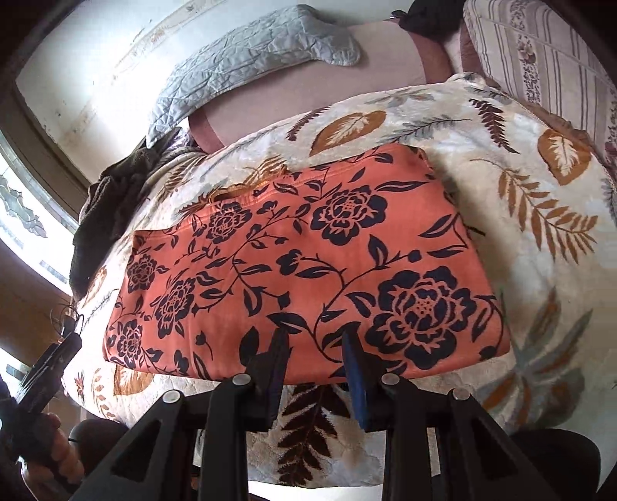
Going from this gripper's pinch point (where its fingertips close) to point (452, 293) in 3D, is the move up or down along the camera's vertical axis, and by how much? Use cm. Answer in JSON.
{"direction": "up", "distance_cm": 2.3}

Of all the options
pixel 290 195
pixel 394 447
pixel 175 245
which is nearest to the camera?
pixel 394 447

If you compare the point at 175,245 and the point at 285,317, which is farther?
the point at 175,245

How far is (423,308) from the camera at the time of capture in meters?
0.145

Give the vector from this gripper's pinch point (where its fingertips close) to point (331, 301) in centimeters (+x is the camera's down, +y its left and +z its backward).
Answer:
(-1.5, -1.3, -4.8)

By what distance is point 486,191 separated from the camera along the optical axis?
194 mm

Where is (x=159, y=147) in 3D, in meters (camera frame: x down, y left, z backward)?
(-0.449, 0.550, -0.635)

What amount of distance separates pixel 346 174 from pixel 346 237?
0.096 meters

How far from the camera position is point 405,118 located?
12.97 inches

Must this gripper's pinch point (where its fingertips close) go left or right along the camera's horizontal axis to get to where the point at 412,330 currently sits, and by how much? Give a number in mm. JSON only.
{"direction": "right", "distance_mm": 64}

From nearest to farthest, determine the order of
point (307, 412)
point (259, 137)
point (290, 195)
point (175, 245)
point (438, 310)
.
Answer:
1. point (438, 310)
2. point (307, 412)
3. point (290, 195)
4. point (175, 245)
5. point (259, 137)

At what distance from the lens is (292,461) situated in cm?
15.3

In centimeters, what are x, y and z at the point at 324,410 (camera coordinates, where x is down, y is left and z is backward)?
(10.6, -0.9, -16.2)

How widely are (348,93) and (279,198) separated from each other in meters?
0.446

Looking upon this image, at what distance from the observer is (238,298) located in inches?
7.87

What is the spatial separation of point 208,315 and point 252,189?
0.211 meters

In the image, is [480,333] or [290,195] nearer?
[480,333]

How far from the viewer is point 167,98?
17.06 inches

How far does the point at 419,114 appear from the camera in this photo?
1.074 ft

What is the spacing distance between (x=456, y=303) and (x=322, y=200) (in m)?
0.178

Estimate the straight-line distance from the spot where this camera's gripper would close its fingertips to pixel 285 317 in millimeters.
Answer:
59

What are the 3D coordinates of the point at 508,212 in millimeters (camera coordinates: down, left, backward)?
(-61, -196, -174)

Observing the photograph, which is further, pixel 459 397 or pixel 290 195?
pixel 290 195

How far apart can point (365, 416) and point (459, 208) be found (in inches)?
8.89

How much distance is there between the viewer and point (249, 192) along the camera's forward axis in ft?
1.071

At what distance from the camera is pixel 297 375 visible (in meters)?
0.159

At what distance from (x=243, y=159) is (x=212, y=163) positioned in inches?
5.31
